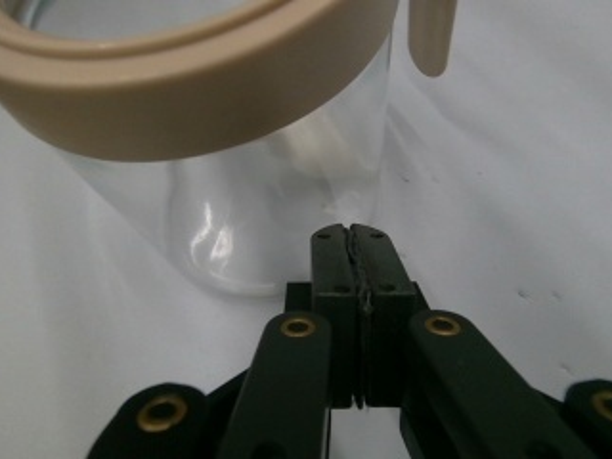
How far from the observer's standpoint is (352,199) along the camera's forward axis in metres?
0.14

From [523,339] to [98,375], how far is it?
128 millimetres

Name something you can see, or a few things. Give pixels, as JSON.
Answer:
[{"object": "collar", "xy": [165, 81]}]

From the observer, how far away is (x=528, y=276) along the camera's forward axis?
5.02 inches

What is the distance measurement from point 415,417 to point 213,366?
2.91 inches

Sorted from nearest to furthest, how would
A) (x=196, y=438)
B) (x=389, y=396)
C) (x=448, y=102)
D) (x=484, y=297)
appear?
(x=196, y=438) → (x=389, y=396) → (x=484, y=297) → (x=448, y=102)

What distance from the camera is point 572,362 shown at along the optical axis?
0.378 feet

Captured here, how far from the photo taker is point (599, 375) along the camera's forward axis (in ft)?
0.37

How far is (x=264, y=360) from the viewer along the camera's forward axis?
0.205ft

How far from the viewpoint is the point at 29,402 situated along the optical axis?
126 millimetres

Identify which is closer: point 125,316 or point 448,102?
point 125,316

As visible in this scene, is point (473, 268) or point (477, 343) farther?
point (473, 268)

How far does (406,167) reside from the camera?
0.492ft

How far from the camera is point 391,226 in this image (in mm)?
140

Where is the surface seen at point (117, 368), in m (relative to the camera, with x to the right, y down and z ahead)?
(-0.058, 0.043, 0.128)

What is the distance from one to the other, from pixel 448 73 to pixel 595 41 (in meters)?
0.06

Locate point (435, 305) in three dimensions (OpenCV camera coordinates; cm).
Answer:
(3.9, 2.3, 12.6)

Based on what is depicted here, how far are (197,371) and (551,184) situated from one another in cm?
13.1
